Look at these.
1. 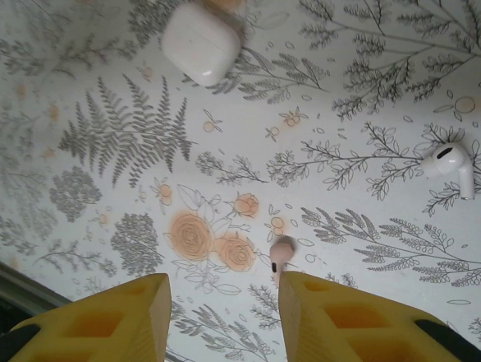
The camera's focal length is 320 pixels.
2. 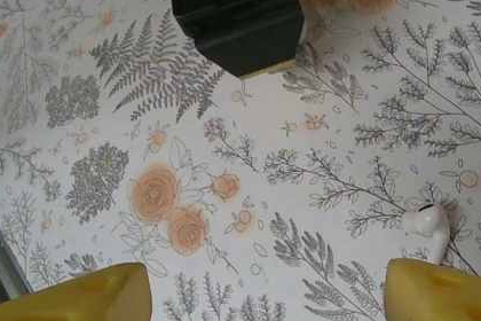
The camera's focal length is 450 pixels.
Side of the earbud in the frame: right.
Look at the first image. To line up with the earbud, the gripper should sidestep right.
